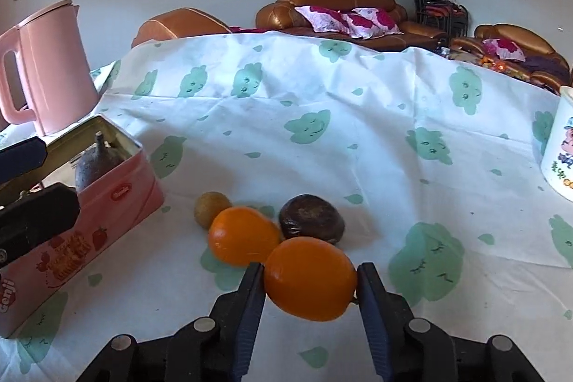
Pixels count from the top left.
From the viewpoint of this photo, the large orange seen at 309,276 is 11 centimeters away.
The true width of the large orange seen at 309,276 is 4 centimeters.
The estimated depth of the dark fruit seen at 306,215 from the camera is 16 centimeters.
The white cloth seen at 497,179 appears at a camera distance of 22 centimeters.
